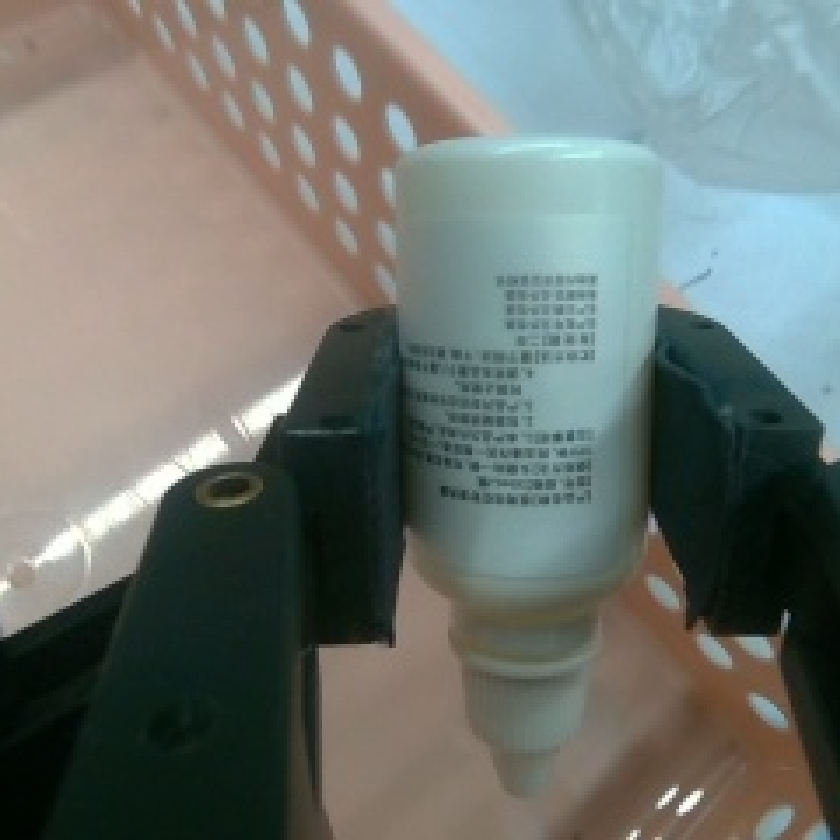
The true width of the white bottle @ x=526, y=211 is 0.031 m.
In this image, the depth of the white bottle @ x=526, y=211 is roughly 0.088 m.
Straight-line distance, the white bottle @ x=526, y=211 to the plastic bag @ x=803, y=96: 0.188 m.
